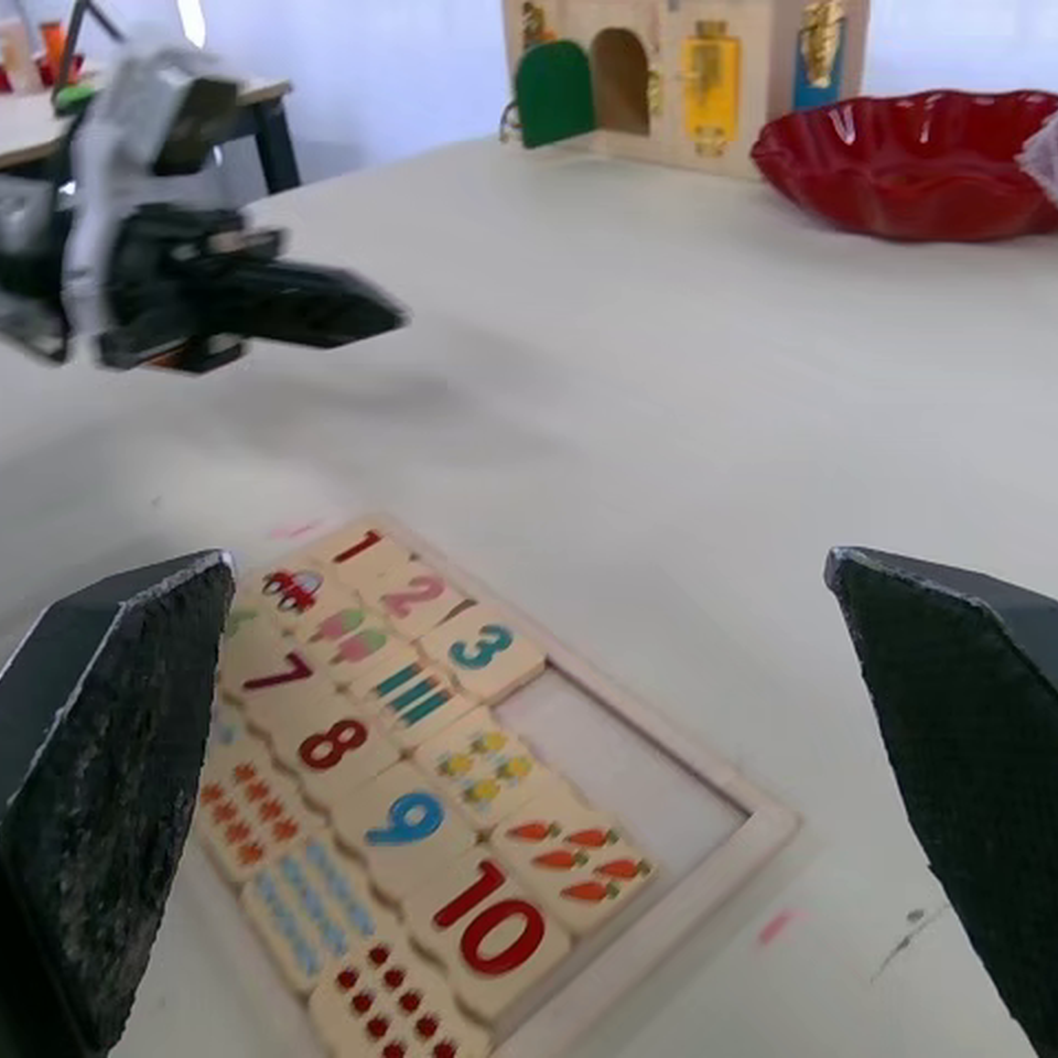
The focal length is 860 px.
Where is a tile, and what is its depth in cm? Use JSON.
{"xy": [395, 821], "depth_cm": 22.8}
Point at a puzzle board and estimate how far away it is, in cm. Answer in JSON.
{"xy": [459, 838], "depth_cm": 22.1}
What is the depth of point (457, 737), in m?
0.25
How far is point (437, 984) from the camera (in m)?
0.19
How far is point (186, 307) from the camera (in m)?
0.33
